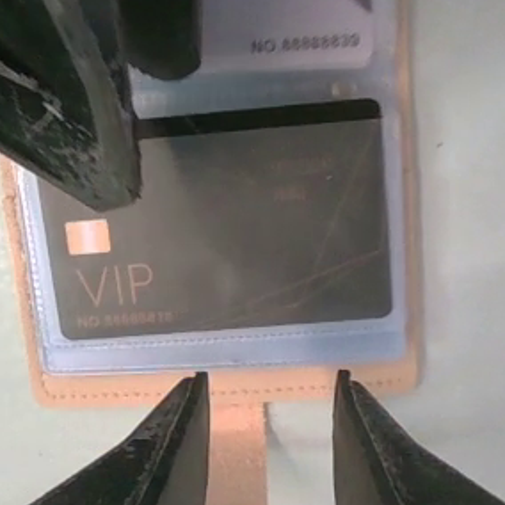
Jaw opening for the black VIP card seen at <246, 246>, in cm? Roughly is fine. Somewhere near 5 centimeters.
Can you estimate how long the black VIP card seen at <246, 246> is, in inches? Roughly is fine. Roughly 3 inches.
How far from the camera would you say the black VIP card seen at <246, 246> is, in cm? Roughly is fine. The black VIP card seen at <246, 246> sits about 19 centimeters away.
